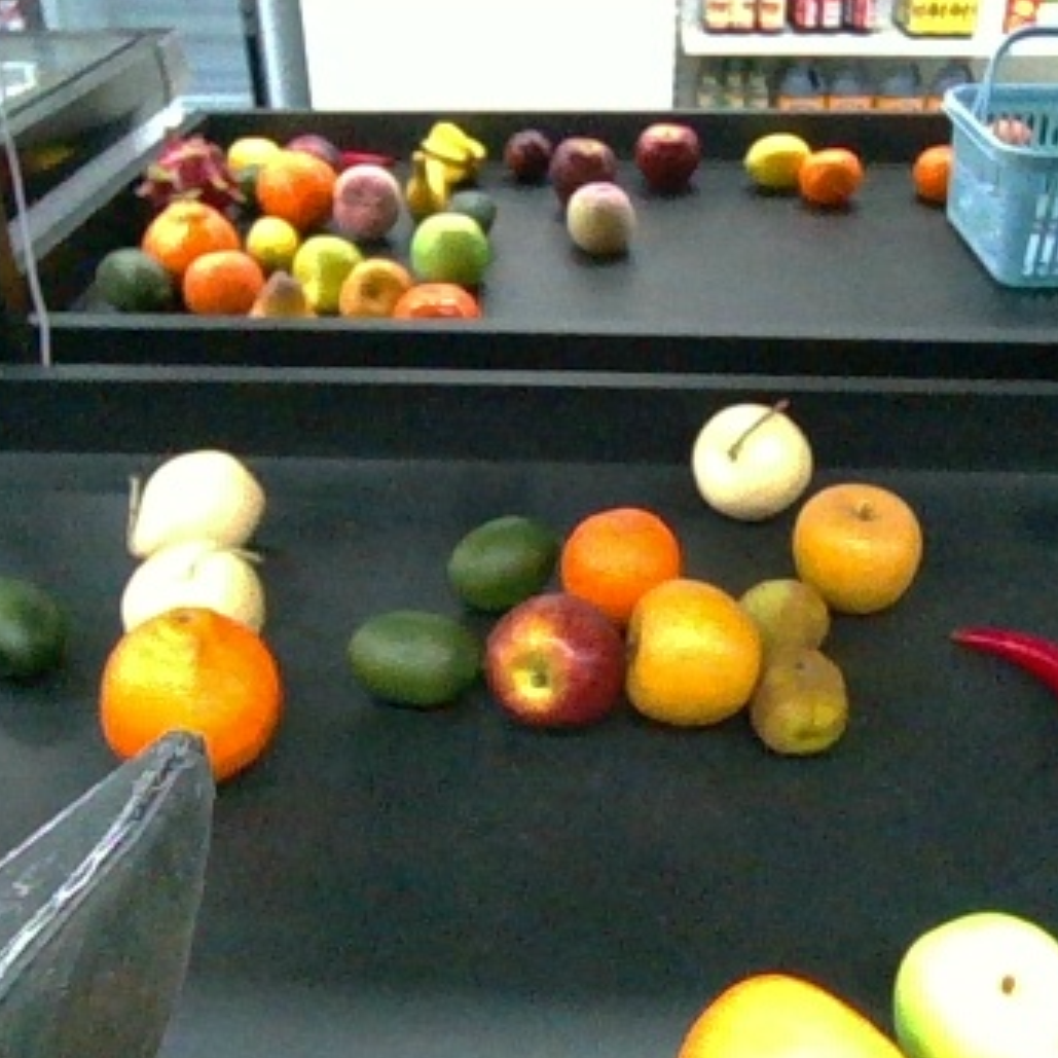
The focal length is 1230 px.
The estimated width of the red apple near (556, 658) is 8.0 cm.
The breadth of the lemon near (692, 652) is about 7.6 cm.
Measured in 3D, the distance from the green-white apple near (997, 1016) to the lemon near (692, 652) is 26.3 cm.
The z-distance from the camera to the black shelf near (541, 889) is 62.1 cm.
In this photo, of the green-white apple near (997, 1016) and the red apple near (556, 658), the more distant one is the red apple.
